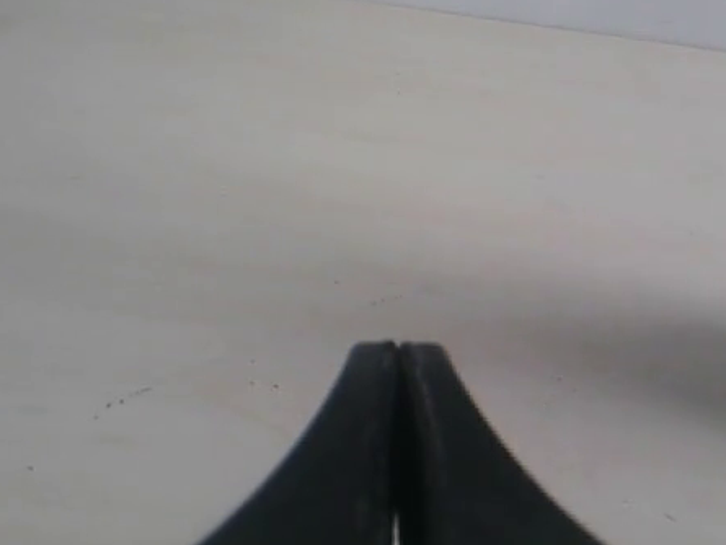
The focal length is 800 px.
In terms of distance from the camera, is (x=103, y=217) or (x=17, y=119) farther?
(x=17, y=119)

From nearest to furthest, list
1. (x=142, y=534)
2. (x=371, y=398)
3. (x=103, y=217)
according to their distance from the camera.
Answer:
(x=371, y=398), (x=142, y=534), (x=103, y=217)

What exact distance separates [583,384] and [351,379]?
0.893 feet

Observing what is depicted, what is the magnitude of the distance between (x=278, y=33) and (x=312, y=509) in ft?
1.81

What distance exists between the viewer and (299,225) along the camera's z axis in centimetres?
42.1

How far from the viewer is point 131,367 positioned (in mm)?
344

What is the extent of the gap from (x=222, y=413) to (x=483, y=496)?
0.862 feet

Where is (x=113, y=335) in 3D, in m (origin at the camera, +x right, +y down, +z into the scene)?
(-0.107, 0.026, 0.357)

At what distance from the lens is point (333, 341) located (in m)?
0.36

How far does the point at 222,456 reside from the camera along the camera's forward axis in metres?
0.32

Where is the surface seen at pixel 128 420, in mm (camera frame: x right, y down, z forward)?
(-91, 56, 326)

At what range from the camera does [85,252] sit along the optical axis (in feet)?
1.29

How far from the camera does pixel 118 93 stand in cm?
50.5

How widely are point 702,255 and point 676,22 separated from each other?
0.938 feet

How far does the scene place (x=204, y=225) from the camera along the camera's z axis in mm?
416

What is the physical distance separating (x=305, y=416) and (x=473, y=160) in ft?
0.71

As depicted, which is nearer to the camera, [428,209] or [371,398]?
[371,398]

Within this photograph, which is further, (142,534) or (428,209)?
(428,209)

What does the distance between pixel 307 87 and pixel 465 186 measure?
141 mm

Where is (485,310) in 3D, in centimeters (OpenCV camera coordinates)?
(5.9, 1.8, 38.6)

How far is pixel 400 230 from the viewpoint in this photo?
425 millimetres

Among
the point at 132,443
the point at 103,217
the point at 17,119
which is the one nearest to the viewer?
the point at 132,443

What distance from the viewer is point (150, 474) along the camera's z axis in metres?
0.31
